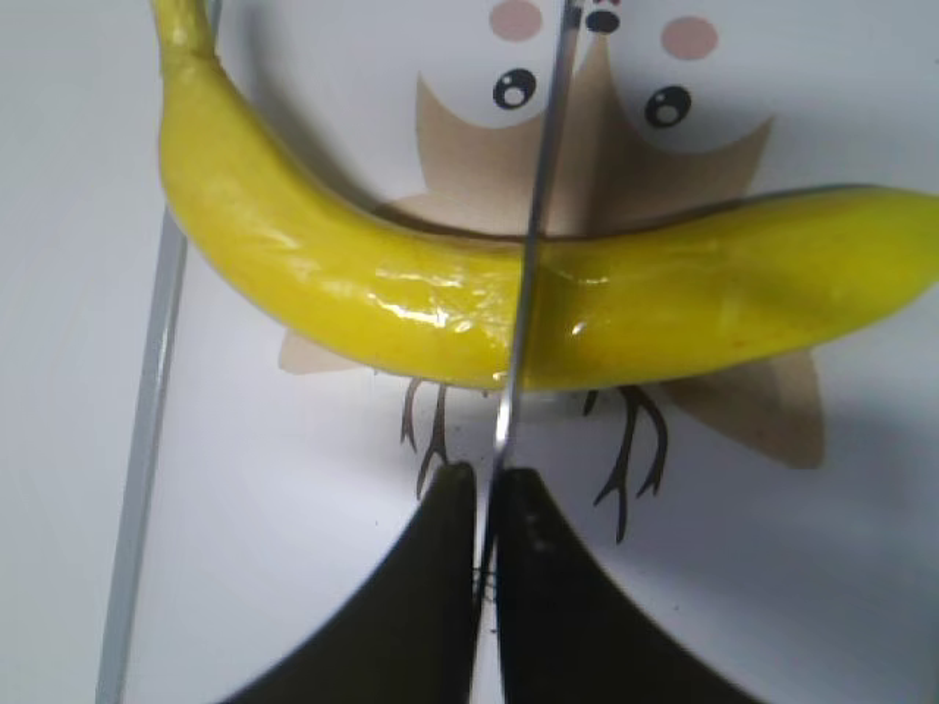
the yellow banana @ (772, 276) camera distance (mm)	136
